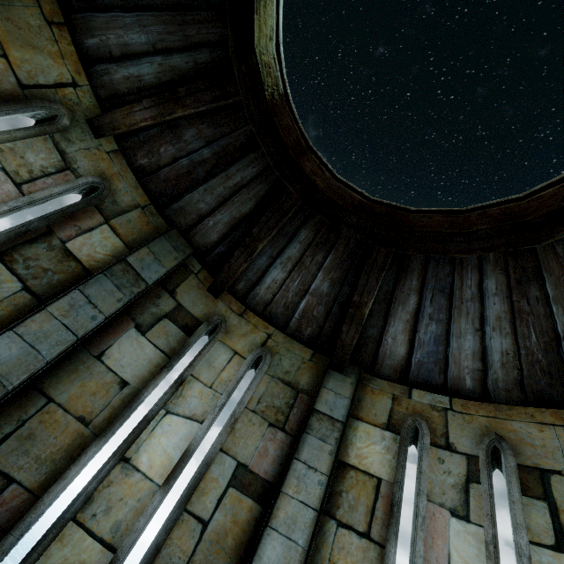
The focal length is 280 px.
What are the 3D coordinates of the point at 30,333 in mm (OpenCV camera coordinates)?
(-2732, 560, 3062)

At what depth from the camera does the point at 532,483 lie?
3117 mm

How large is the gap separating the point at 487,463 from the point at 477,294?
2091 millimetres

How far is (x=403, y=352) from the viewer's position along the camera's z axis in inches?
163

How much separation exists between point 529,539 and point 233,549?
3.00 metres

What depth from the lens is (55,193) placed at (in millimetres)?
3531

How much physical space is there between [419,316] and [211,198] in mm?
3238

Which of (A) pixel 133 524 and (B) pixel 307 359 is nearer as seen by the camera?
(A) pixel 133 524

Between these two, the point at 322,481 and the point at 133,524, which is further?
the point at 322,481

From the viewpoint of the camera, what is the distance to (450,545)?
2.96 meters

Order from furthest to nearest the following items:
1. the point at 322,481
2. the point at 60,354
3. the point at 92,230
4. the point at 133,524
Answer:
the point at 92,230 > the point at 322,481 > the point at 60,354 > the point at 133,524

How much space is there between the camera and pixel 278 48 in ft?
8.95

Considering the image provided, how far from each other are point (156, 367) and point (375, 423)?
3.23 meters

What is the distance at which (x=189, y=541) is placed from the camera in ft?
9.82

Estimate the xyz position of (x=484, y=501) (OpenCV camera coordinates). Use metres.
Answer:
(2.24, 2.43, 3.12)

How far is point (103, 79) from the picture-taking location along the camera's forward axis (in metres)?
3.65

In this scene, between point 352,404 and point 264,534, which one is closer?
point 264,534

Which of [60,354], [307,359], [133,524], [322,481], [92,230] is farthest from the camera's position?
[307,359]

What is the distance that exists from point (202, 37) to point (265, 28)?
782 millimetres

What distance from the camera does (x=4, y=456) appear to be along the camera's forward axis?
275 centimetres

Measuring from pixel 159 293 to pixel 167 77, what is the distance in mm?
2798

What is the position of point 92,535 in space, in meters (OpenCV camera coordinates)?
(-1.88, 2.51, 2.80)

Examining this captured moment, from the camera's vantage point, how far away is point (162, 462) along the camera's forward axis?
3354 mm
